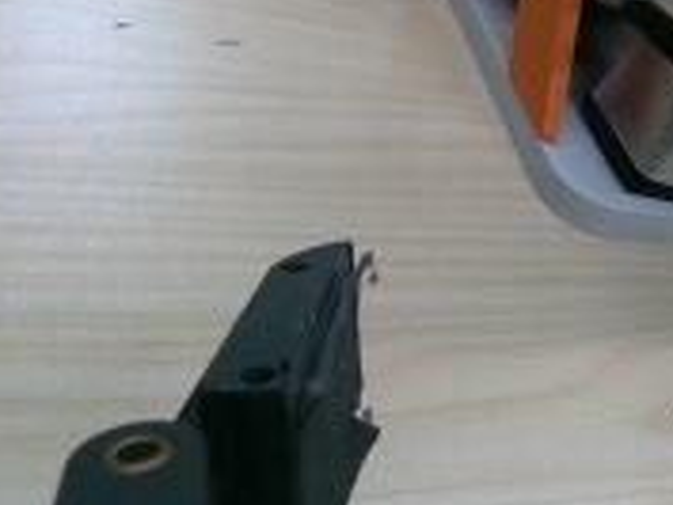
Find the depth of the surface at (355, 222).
0.237 meters

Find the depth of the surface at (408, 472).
0.183 meters

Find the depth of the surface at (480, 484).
0.186 meters

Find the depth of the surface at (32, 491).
0.162 meters

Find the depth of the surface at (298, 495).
0.073 meters

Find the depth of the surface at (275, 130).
0.256 meters

